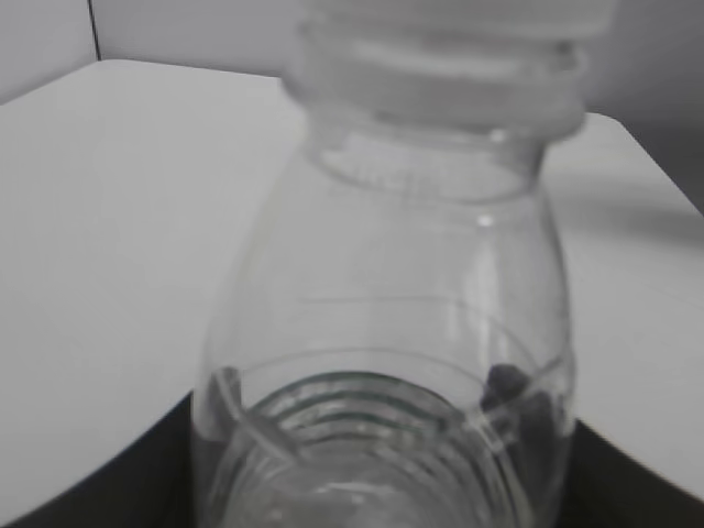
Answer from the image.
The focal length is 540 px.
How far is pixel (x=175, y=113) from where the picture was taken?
49.9 cm
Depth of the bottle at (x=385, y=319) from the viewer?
26.6 cm
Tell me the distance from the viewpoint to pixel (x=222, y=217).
35.1 cm
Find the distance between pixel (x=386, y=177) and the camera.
40.8 cm
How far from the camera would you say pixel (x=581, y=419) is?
23.3 cm
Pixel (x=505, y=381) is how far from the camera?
10.7 cm
